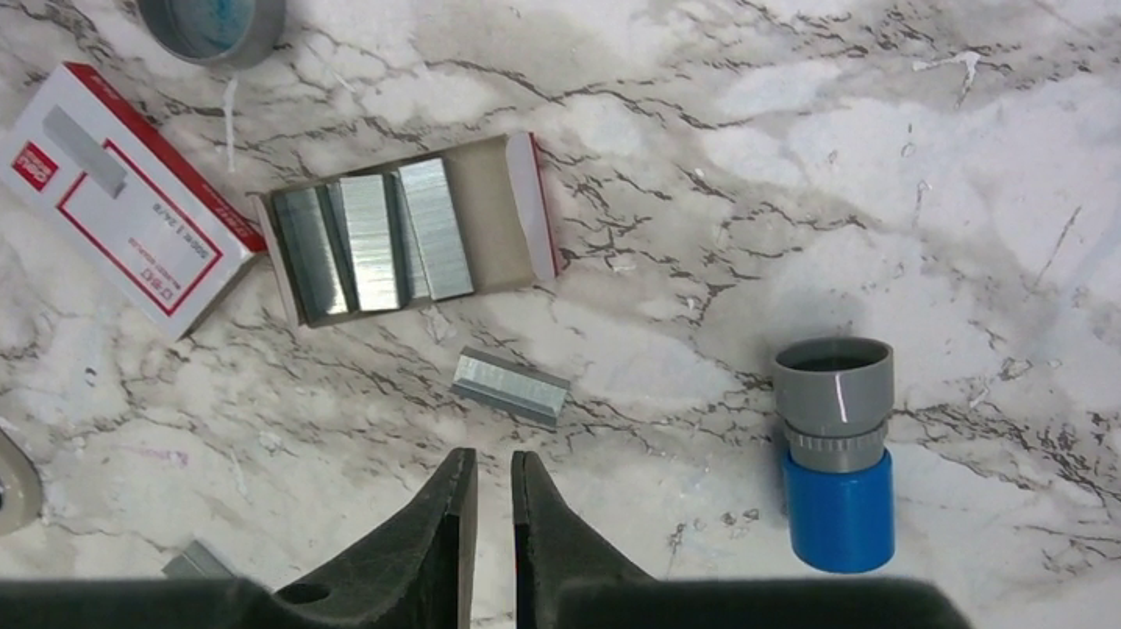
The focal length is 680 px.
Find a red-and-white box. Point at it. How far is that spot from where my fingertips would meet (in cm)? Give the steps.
Where the fingertips would meet: at (498, 465), depth: about 14.9 cm
Red-and-white box: at (97, 172), depth: about 18.4 cm
Forward = object depth - fingertip depth = 18.4 - 14.9 = 3.5 cm
Right of the fingertips: about -11.1 cm
Down from the fingertips: about -7.5 cm
Distance = sqrt(forward^2 + right^2 + down^2) = sqrt(3.5^2 + (-11.1)^2 + (-7.5)^2) = 13.8 cm
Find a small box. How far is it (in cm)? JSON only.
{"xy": [492, 172], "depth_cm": 17.7}
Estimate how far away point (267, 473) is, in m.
0.220
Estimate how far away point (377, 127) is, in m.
0.183
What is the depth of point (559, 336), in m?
0.197
